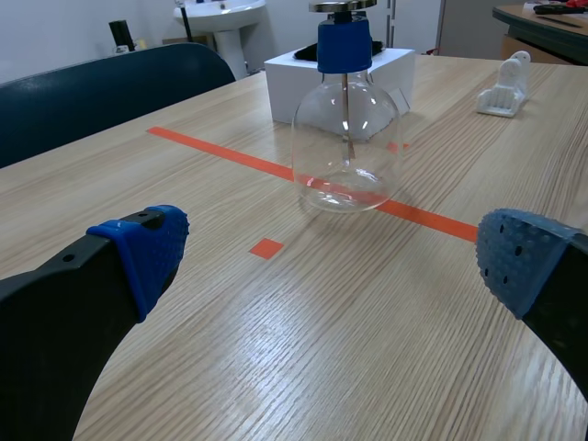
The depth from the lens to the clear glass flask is 10.1in.
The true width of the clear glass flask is 3.3in.
